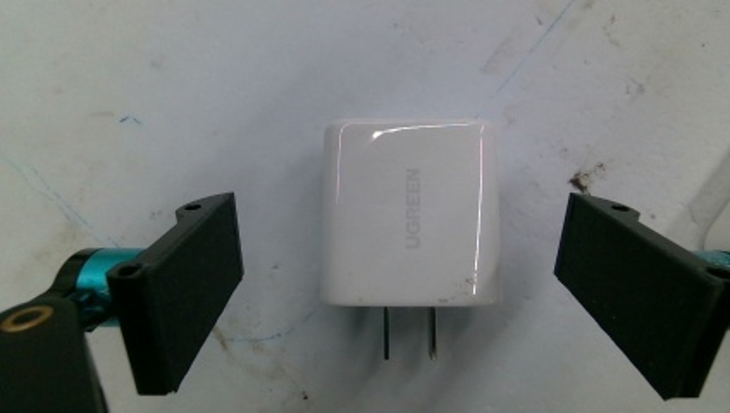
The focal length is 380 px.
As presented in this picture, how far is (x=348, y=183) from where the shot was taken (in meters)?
0.10

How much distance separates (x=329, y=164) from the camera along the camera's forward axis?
9.9 cm

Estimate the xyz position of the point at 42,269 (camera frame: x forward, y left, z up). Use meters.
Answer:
(0.122, 0.107, -0.021)

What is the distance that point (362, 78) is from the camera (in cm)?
13.0

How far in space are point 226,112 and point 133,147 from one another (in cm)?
3.4

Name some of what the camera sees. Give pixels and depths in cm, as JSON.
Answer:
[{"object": "white charger", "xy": [410, 210], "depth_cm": 9.5}]

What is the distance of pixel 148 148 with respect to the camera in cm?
12.8

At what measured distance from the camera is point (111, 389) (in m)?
0.12

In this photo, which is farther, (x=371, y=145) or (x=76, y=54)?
(x=76, y=54)

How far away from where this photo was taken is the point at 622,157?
0.12 metres

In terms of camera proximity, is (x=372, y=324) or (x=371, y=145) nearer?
(x=371, y=145)

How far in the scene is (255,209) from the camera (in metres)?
0.12

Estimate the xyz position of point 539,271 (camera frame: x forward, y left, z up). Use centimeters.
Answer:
(11.9, -5.6, -2.1)

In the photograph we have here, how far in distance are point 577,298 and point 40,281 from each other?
0.16 m

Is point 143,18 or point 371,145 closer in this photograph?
point 371,145

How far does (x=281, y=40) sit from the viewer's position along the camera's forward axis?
132 mm

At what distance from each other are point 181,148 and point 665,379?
0.464ft

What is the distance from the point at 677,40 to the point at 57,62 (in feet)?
0.72
